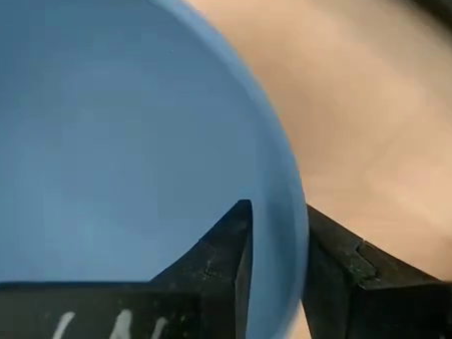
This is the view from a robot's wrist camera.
What's the sideways correction so the jaws line up with the blue bowl at (x=100, y=134)?
a) right 6.7 centimeters
b) left 6.7 centimeters
Answer: b) left 6.7 centimeters
What's the forward offset of the blue bowl at (x=100, y=134) from the fingertips along the tool axis?
a) 3.0 centimeters
b) 9.1 centimeters
c) 5.2 centimeters
d) 15.9 centimeters
Answer: a) 3.0 centimeters
Teleop question: on the wrist feed, do I drive up or down to aim at the blue bowl at (x=100, y=134)?
a) down
b) up
Answer: b) up
